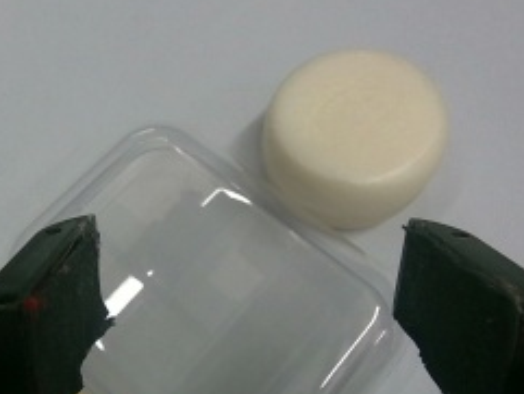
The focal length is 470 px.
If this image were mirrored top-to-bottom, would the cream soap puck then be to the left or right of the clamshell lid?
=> Right
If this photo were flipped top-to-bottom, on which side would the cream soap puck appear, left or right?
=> Right
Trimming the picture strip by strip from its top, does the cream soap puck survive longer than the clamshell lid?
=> No
